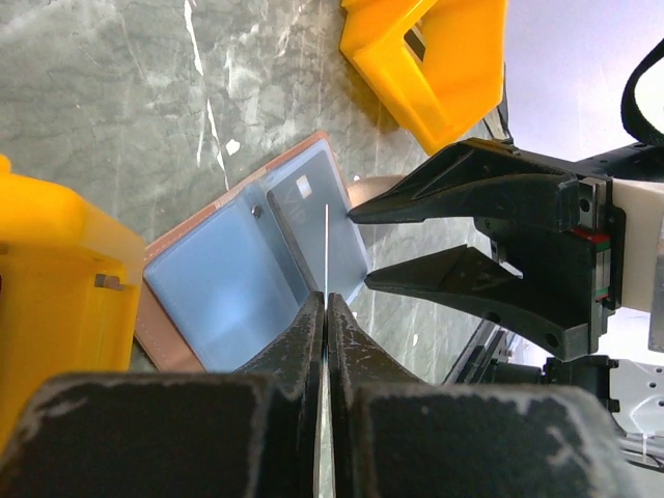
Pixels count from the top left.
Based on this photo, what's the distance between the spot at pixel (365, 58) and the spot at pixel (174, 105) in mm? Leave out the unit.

123

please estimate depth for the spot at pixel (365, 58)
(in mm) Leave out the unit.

239

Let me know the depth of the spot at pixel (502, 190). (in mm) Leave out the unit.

177

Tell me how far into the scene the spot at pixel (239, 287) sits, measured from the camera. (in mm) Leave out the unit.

186

